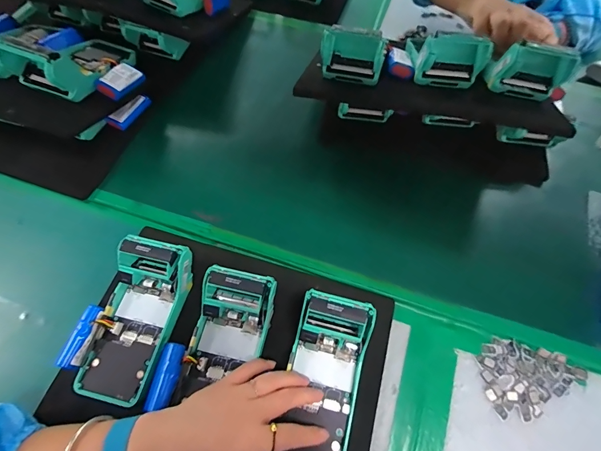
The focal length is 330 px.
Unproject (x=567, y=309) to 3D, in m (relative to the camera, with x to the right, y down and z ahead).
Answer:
(0.334, 0.106, 0.415)

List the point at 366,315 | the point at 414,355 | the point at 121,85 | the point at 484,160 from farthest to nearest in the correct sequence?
the point at 484,160, the point at 121,85, the point at 414,355, the point at 366,315

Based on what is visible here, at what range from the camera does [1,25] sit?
20.27 inches

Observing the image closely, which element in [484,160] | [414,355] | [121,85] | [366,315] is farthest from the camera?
[484,160]

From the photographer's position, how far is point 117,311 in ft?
1.277

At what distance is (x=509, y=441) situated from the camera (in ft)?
1.178

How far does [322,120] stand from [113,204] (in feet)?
1.113

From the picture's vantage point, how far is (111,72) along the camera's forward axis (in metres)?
0.466

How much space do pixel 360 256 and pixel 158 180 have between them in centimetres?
32.9

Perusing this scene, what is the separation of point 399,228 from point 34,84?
544 millimetres

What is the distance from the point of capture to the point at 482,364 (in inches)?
15.38

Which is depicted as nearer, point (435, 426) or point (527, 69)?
point (435, 426)

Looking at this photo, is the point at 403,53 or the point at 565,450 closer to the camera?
the point at 565,450

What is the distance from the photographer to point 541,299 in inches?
16.74

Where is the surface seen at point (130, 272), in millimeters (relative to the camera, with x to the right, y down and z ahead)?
(-192, 53, 375)

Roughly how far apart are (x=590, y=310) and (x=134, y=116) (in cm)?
68.4

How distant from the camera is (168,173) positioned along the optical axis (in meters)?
0.512

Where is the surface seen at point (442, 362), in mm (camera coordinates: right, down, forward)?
(169, 163, 394)

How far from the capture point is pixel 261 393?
32.0 cm

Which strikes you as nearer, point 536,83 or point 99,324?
point 99,324

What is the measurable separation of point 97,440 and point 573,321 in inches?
21.05

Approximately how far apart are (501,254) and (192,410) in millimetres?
431

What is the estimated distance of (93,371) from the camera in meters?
0.356
